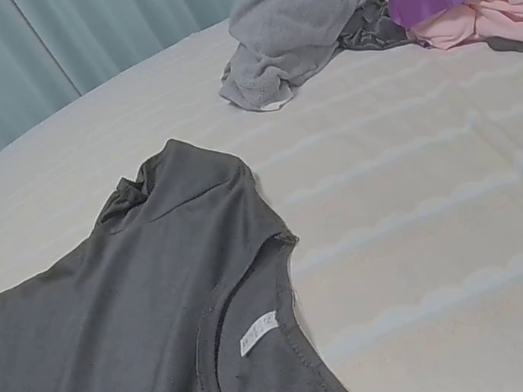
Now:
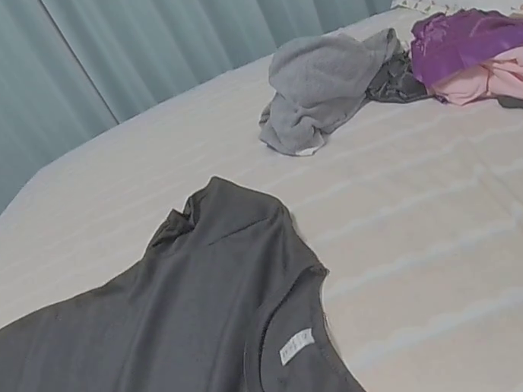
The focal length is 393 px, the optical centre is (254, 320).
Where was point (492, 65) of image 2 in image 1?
[480, 4]
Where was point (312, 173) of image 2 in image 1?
[278, 128]
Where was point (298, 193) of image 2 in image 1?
[262, 150]
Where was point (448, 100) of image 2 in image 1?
[432, 44]
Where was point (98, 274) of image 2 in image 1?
[47, 257]
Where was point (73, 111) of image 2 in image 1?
[36, 88]
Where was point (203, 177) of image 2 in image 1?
[159, 141]
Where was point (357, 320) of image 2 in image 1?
[334, 297]
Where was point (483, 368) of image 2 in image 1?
[494, 357]
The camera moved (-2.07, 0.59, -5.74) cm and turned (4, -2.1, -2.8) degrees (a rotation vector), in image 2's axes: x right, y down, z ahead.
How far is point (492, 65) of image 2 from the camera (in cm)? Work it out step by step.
Same point in image 1: (480, 4)
Lens distortion: too large to triangulate
Depth by eye ≈ 41.5 cm
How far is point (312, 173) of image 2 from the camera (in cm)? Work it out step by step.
Same point in image 1: (278, 128)
Lens distortion: too large to triangulate
Depth by eye ≈ 48.2 cm
